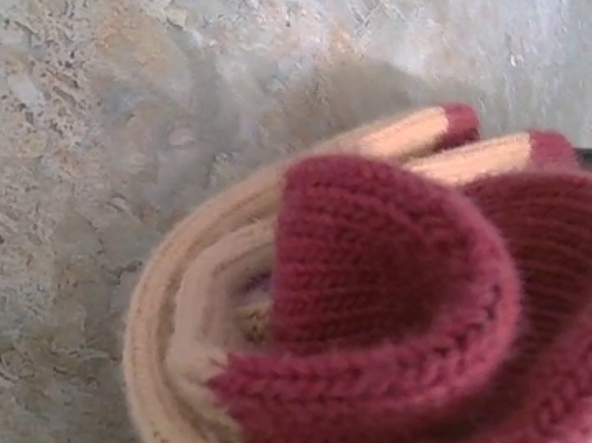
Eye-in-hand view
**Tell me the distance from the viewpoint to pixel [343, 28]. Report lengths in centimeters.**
Close to 13.4 cm.

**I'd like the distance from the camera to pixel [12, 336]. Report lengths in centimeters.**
I'd say 8.4 cm.

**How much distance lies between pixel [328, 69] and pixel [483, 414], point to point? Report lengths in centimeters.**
It's about 9.0 cm.

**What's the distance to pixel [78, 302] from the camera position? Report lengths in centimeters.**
Roughly 9.1 cm from the viewpoint.

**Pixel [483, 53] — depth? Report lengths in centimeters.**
It's about 17.6 cm away.

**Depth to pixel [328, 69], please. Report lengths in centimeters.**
The depth is 13.0 cm.

